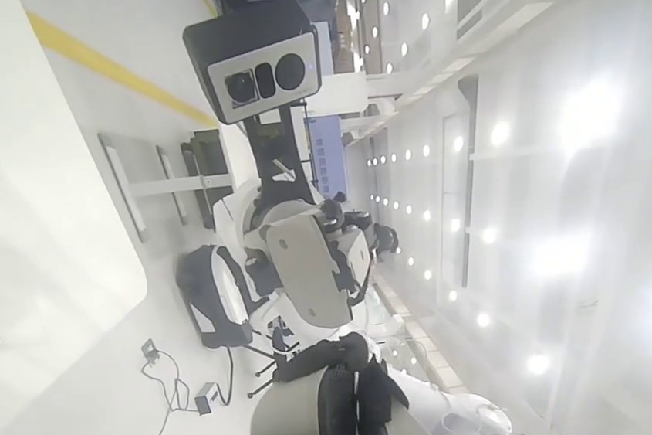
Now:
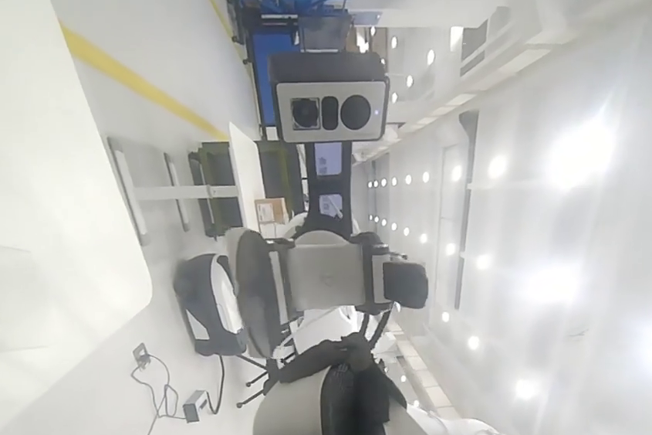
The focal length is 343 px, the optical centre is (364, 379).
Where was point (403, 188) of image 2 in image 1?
[403, 164]
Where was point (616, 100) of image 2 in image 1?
[622, 56]
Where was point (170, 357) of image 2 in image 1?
[178, 351]
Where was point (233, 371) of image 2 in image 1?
[242, 362]
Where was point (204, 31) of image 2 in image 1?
[187, 14]
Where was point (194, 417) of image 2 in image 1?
[206, 409]
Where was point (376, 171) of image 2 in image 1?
[374, 149]
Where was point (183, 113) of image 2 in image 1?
[172, 102]
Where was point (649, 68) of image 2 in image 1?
out of view
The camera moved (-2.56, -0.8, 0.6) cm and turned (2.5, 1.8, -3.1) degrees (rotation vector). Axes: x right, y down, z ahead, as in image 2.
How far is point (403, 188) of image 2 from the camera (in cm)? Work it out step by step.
Same point in image 1: (403, 164)
Lens distortion: small
Corrected for the turn = (403, 164) rotated by (-2.5, -1.8, 3.1) degrees = (402, 187)
Disparity in x = 402 − 403 = -1 px, too small to triangulate
Depth ≈ 653.4 cm
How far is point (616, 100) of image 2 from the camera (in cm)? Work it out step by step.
Same point in image 1: (622, 56)
Lens distortion: small
Corrected for the turn = (622, 56) rotated by (-2.5, -1.8, 3.1) degrees = (612, 103)
Disparity in x = 612 − 616 = -4 px, too small to triangulate
Depth ≈ 367.2 cm
